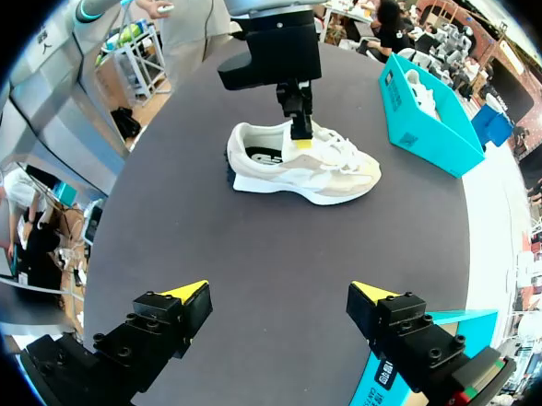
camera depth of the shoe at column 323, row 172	0.295 m
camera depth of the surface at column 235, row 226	0.337 m
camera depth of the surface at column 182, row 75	0.763 m
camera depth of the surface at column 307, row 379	0.235 m
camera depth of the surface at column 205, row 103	0.455 m
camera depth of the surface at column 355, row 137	0.423 m
